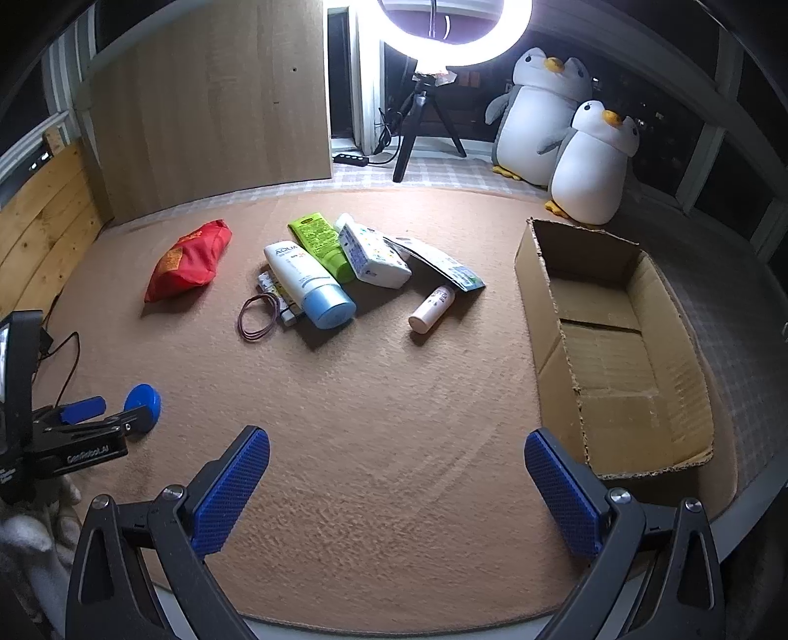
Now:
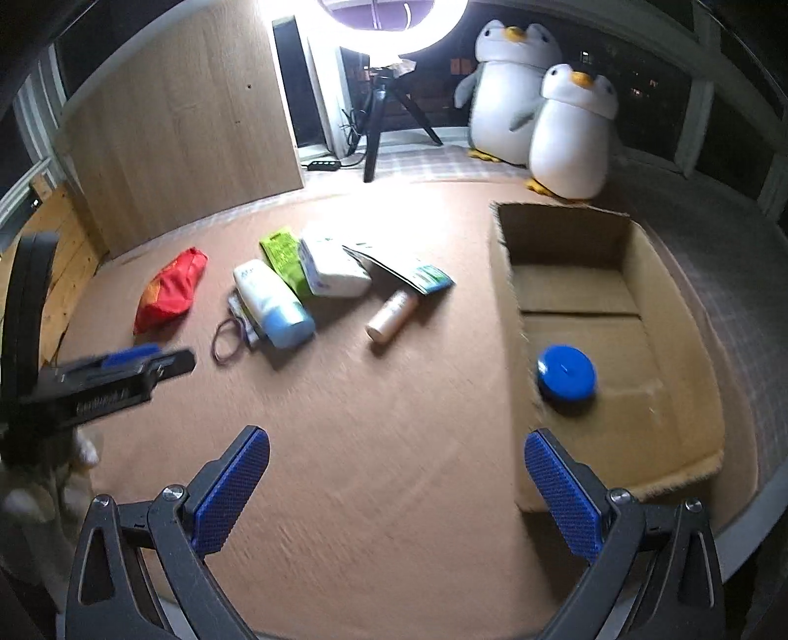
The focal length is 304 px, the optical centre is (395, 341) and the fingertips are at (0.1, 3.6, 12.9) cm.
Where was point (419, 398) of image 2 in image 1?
[457, 386]
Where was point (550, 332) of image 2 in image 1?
[569, 338]
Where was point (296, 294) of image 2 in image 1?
[336, 278]
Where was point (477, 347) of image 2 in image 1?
[507, 345]
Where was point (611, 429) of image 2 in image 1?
[618, 424]
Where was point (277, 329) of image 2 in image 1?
[317, 309]
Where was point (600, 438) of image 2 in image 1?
[610, 431]
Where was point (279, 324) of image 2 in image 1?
[320, 304]
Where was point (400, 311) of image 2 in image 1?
[441, 305]
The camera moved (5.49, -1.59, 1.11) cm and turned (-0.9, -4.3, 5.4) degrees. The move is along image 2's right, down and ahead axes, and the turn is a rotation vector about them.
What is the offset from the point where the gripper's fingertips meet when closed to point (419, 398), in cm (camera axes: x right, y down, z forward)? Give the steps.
Match in image 1: (457, 386)
Lens distortion: small
Corrected for the turn = (457, 386) rotated by (0.9, 4.3, -5.4) degrees = (485, 375)
Parallax in x = 485 − 419 = 66 px
Pixels from centre = 485 − 395 = 90 px
Depth = (focal length × move right − pixels from centre × move ahead) / parallax = (304 × 5.49 − 90 × 1.11) / 66 = (1668.96 − 99.9) / 66 = 1569.06 / 66 = 23.8 cm
Right of the camera = (x − centre x) × depth / focal length = (419 − 395) × 23.8 / 304 = 1.9 cm
Down from the camera = (y − centre y) × depth / focal length = (398 − 341) × 23.8 / 304 = 4.5 cm
From the fingertips = (right, down, depth) − fingertips = (1.9, 4.5, 23.8) − (0.1, 3.6, 12.9) = (1.8, 0.9, 10.9) cm
Between the fingers? no
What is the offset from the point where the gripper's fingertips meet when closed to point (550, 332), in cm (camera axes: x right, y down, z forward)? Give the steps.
Match in image 1: (569, 338)
Lens distortion: too large to triangulate
Depth ≈ 24.2 cm
Right of the camera ≈ 13.7 cm
Down from the camera ≈ -0.8 cm
From the fingertips = (right, down, depth) − fingertips = (13.7, -0.8, 24.2) − (0.1, 3.6, 12.9) = (13.6, -4.4, 11.3) cm
Between the fingers? no
